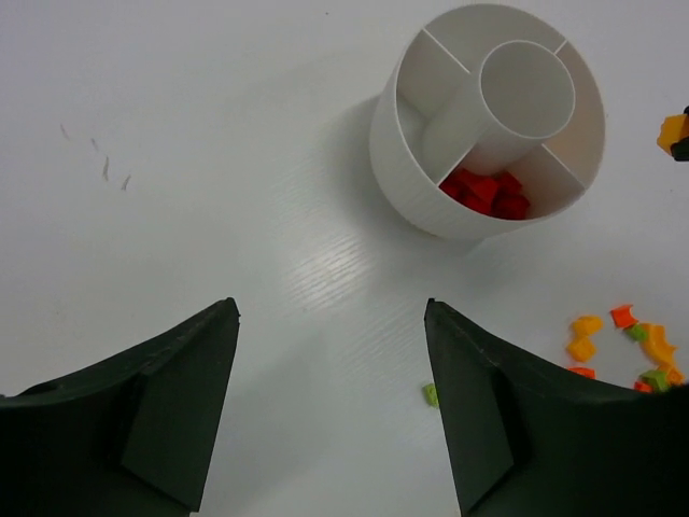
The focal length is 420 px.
Prompt: What's the depth of the surface at (x=247, y=37) in this frame?
Response: roughly 33.9 centimeters

Prompt: Is the gap between the camera and the surface at (x=172, y=368) smaller than 20 centimeters?
Response: yes

Prompt: The surface at (x=257, y=431) vs the surface at (x=101, y=467): is the first one nearer the camera?
Response: no

Prompt: Find which of the surface at (x=178, y=288) and the surface at (x=71, y=377) lies farther from the camera.
Response: the surface at (x=178, y=288)

Prompt: What's the straight distance from the surface at (x=247, y=37) over to the surface at (x=71, y=377)?
Response: roughly 32.7 centimeters

Prompt: Could you estimate how far the surface at (x=199, y=23) is from the camera?
Response: roughly 33.3 centimeters

Prompt: If you measured straight from the surface at (x=257, y=431) to the surface at (x=172, y=368) with a ruler, what would you get?
Response: roughly 22.5 centimeters

